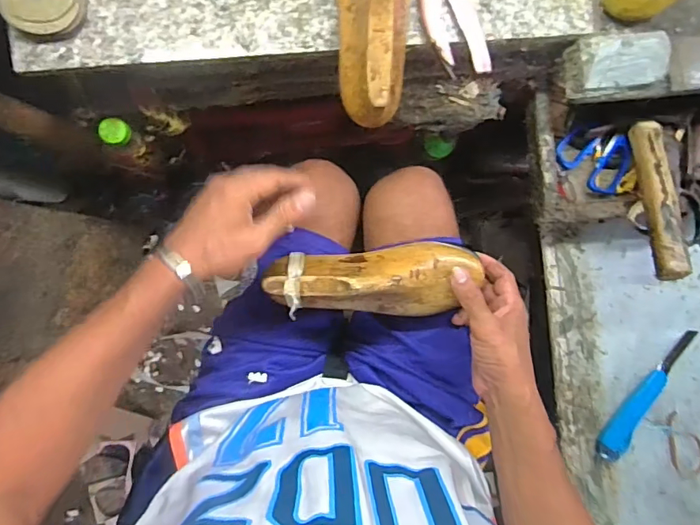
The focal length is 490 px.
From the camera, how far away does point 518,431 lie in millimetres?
485

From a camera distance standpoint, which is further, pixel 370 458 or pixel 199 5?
pixel 199 5

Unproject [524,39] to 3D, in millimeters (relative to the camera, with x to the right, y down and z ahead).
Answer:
(179, -230, 505)

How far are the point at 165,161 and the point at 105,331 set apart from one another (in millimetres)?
741

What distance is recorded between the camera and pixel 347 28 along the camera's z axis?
1.477 feet

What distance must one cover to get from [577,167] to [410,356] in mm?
336

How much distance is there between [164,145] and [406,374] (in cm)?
76.0

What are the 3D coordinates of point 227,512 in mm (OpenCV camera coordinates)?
(-86, 176, 345)

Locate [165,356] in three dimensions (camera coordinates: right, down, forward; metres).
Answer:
(-0.413, 0.210, 1.101)

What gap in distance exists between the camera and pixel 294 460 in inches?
16.28

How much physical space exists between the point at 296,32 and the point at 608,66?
330mm

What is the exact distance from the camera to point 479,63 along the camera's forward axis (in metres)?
0.491

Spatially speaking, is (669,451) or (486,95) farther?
(669,451)

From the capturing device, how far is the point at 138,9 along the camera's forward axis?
46.9 centimetres

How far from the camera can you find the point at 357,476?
38.0 centimetres

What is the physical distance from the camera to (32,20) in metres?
0.443

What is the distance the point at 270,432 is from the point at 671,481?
0.606 meters

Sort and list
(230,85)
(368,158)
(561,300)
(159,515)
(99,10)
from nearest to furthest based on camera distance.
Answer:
(159,515) → (99,10) → (230,85) → (561,300) → (368,158)

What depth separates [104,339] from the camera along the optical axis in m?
0.405

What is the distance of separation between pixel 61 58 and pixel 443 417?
21.58 inches

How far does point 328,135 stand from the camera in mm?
1087

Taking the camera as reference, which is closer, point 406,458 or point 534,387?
point 406,458

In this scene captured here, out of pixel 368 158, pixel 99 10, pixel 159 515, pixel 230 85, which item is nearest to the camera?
pixel 159 515
